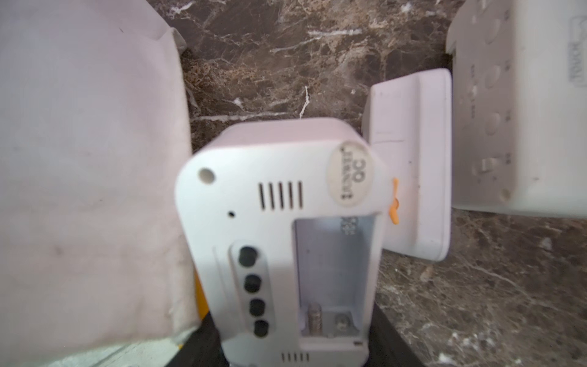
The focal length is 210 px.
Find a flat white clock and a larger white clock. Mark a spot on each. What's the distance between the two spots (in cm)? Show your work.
Flat white clock: at (413, 152), depth ~ 11.0 cm
Larger white clock: at (524, 111), depth ~ 9.7 cm
Gap across the image ~ 4.8 cm
Depth gap = 11.0 - 9.7 = 1.3 cm
Straight-line distance = sqrt(gap across the image**2 + depth gap**2) = sqrt(4.8**2 + 1.3**2) = 5.0 cm
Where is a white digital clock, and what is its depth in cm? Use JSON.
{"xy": [276, 203], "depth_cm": 5.2}
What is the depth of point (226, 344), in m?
0.069
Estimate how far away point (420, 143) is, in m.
0.107
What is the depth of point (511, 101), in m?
0.101
